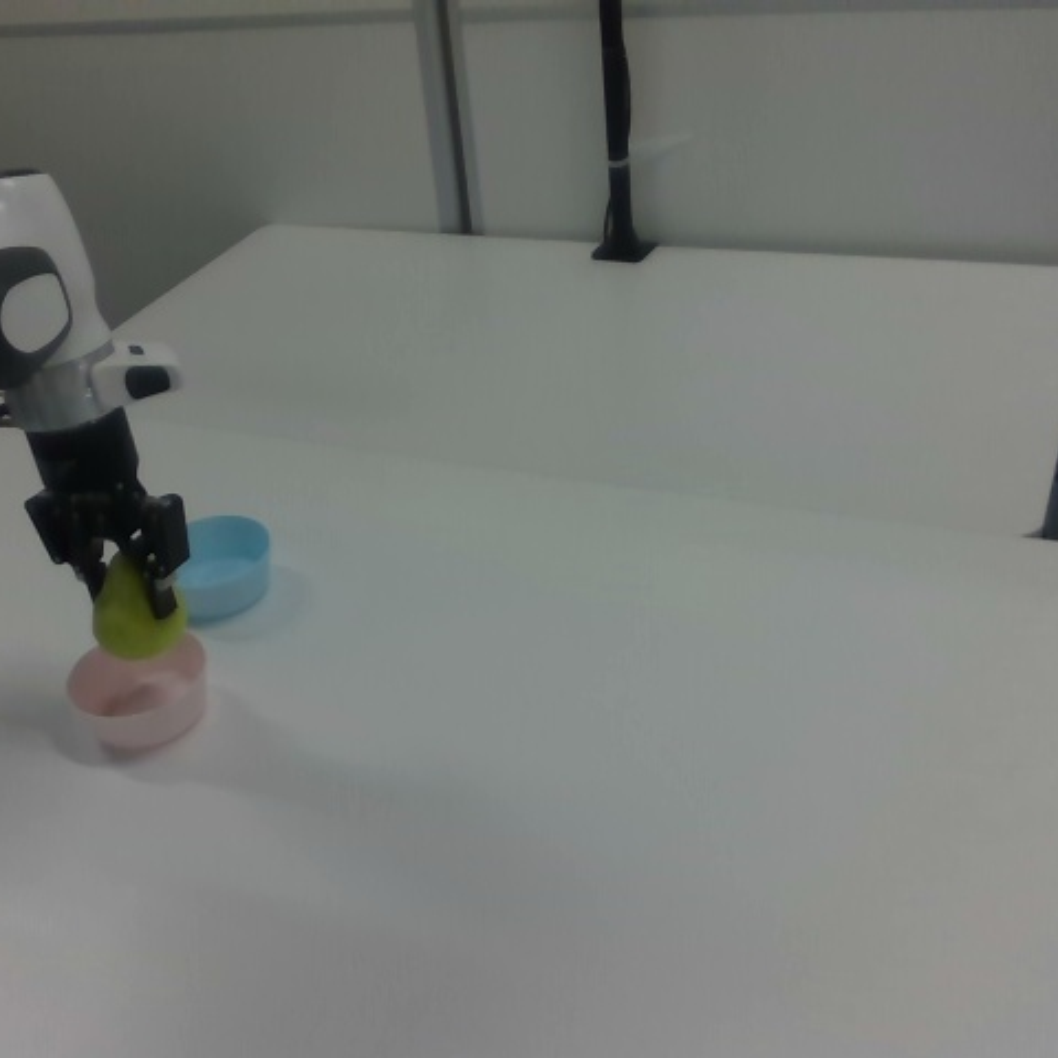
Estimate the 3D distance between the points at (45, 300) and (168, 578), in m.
0.259
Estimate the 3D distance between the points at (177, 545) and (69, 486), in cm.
9.6
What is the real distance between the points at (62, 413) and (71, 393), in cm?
1.6
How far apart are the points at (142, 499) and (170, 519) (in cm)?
2.7
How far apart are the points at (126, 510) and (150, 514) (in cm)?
2.6
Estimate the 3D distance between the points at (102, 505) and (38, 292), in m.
0.201
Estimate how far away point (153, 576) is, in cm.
104.6
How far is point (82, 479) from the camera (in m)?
1.000
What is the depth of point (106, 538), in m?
1.052
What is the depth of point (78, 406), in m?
0.972
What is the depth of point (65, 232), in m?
0.941
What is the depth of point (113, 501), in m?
1.026
